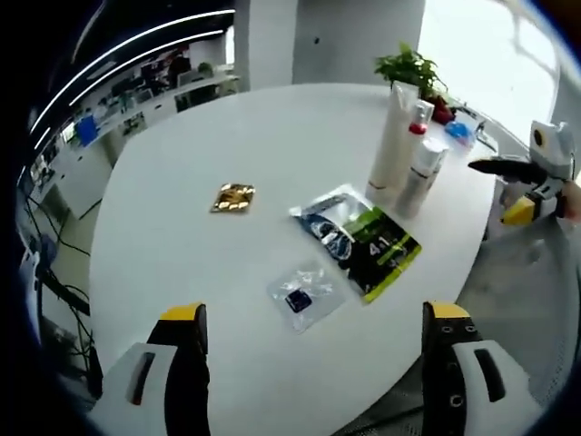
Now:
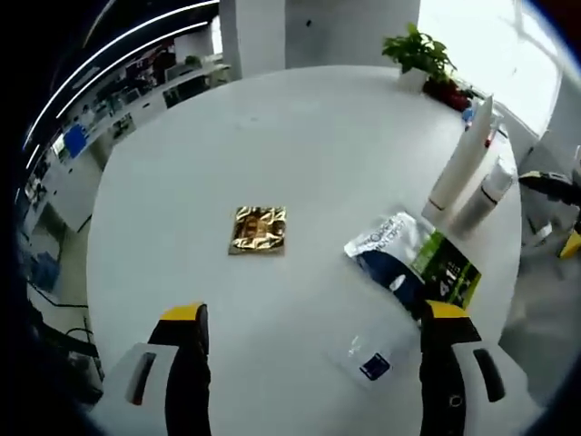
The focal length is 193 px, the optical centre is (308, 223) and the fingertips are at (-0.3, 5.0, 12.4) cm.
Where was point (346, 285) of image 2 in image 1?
[287, 236]
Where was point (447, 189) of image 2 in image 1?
[378, 168]
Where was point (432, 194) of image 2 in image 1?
[370, 176]
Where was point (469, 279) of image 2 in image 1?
[407, 248]
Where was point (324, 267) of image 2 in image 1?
[275, 223]
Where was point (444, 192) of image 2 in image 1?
[377, 171]
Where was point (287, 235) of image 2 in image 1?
[253, 201]
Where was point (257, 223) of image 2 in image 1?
[234, 194]
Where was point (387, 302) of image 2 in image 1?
[318, 251]
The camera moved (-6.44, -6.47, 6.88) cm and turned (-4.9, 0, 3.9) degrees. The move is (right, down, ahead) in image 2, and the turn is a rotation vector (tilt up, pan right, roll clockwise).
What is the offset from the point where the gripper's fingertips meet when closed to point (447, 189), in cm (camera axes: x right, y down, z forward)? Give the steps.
Same point in image 1: (378, 168)
Lens distortion: too large to triangulate
Estimated depth: about 17.2 cm
Right of the camera: about 15.5 cm
Down from the camera: about -3.8 cm
Offset = (right, down, depth) - fingertips = (15.5, -3.8, 17.2) - (-0.3, 5.0, 12.4) = (15.8, -8.8, 4.8) cm
Between the fingers? no
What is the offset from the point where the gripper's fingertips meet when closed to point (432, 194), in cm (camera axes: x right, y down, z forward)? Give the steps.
Same point in image 1: (370, 176)
Lens distortion: too large to triangulate
Estimated depth: about 19.7 cm
Right of the camera: about 15.0 cm
Down from the camera: about -3.5 cm
Offset = (right, down, depth) - fingertips = (15.0, -3.5, 19.7) - (-0.3, 5.0, 12.4) = (15.3, -8.5, 7.3) cm
Between the fingers? no
